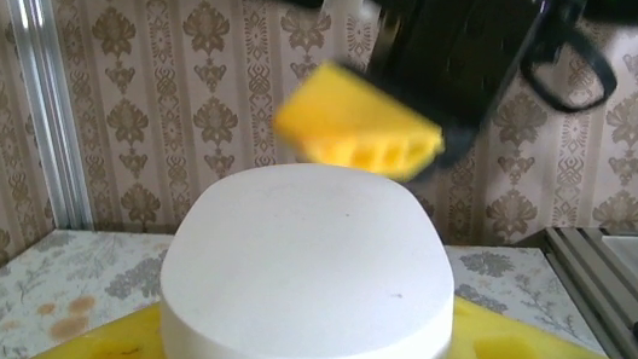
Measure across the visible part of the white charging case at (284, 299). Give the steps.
True size ≈ 3.4 cm
Edges: (162, 299), (452, 299)
Size in the image = 452 - 162 = 290 px
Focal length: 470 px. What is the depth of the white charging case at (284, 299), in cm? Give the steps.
Distance = focal length × true size / size in the image = 470 × 3.4 / 290 = 5.5 cm
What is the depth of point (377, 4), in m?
0.19
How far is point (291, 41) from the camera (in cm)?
64.0
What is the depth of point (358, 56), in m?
0.63
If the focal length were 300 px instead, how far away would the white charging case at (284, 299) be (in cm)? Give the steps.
Distance = focal length × true size / size in the image = 300 × 3.4 / 290 = 3.5 cm
